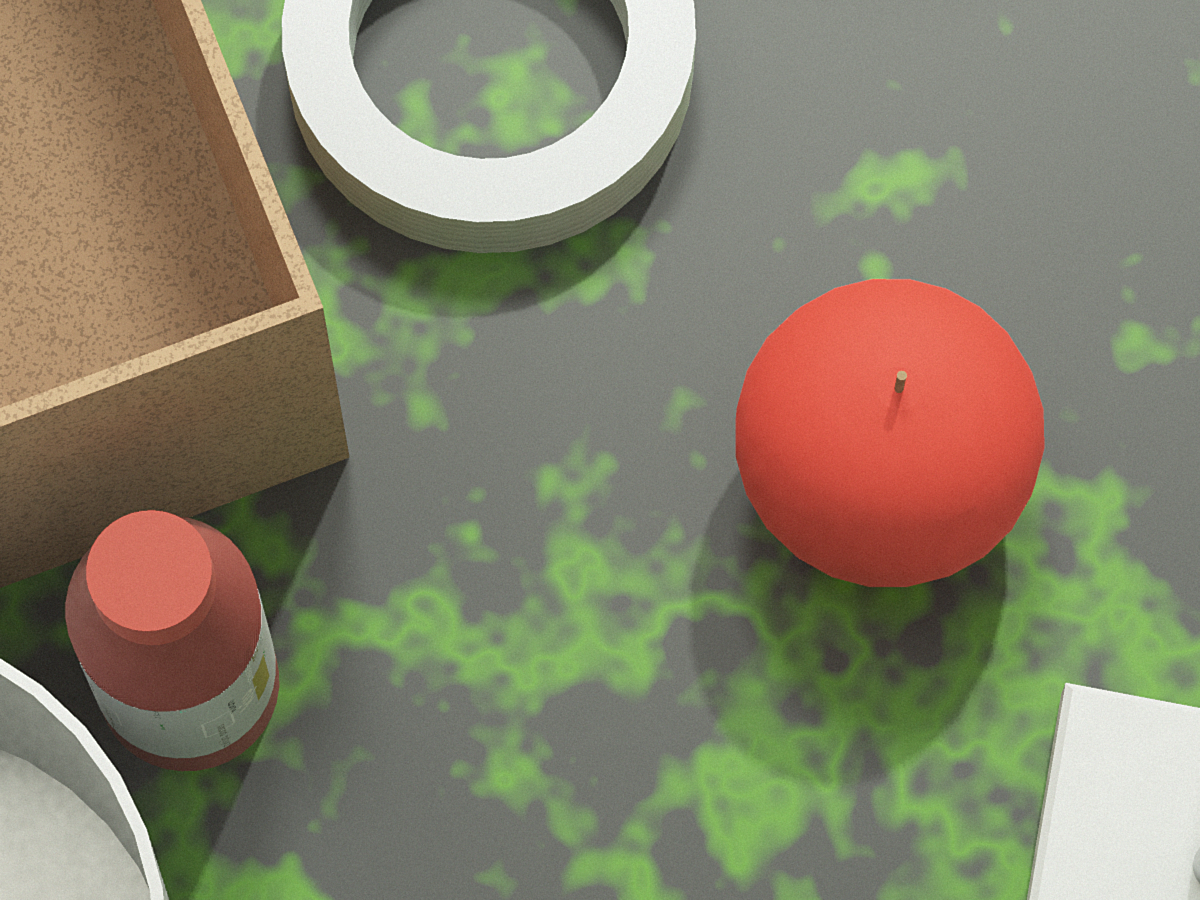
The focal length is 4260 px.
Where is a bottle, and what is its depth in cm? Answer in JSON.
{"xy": [173, 640], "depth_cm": 102.7}
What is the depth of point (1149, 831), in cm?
109.5
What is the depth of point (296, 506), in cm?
113.7
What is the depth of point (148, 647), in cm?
103.0
